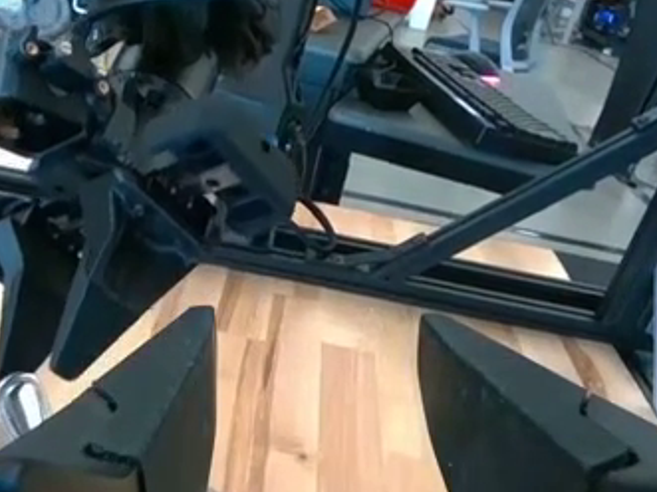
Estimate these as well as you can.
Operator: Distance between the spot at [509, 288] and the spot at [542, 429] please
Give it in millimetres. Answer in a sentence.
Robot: The distance separating the spot at [509, 288] and the spot at [542, 429] is roughly 592 mm.
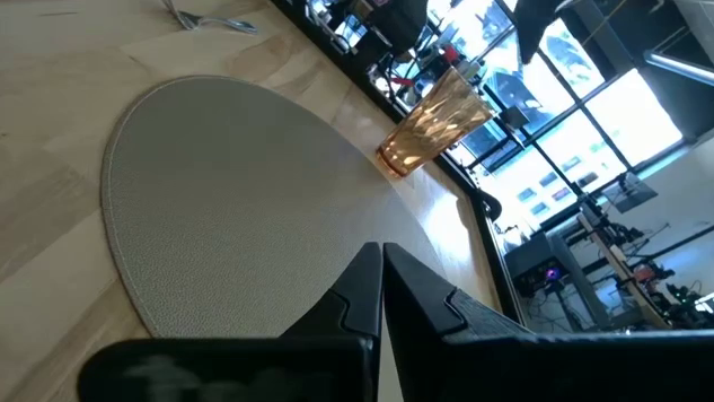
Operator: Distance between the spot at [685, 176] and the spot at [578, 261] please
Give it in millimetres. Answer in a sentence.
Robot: The distance separating the spot at [685, 176] and the spot at [578, 261] is roughly 1381 mm.
